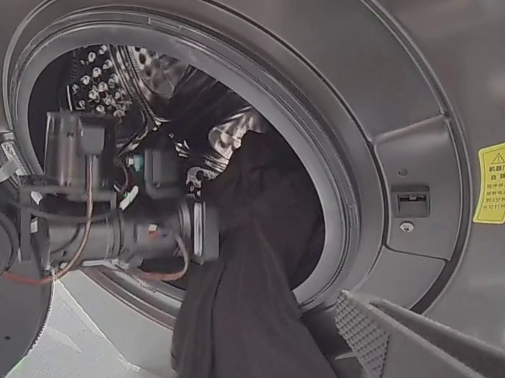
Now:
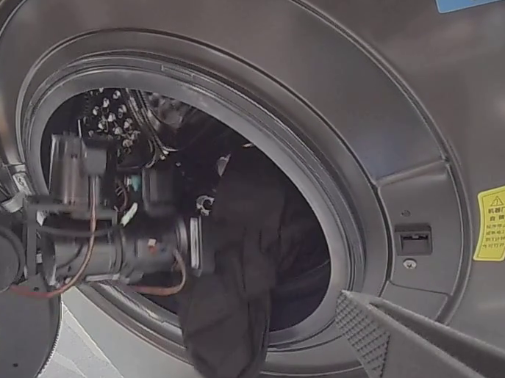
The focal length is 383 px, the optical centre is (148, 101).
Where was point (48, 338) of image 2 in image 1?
[40, 311]
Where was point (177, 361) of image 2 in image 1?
[170, 332]
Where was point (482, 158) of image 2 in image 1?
[483, 114]
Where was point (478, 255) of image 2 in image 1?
[478, 216]
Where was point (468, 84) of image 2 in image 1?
[469, 32]
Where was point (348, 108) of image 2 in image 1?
[342, 60]
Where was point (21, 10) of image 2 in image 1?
out of view
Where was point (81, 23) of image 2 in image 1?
out of view
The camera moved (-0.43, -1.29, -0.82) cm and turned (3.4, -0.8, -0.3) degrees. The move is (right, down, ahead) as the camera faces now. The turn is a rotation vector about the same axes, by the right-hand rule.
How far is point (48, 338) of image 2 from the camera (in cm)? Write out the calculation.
In image 1: (40, 311)
Lens distortion: too large to triangulate
Estimated depth ≈ 43.6 cm
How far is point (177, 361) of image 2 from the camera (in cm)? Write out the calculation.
In image 1: (170, 332)
Lens distortion: too large to triangulate
Estimated depth ≈ 43.8 cm
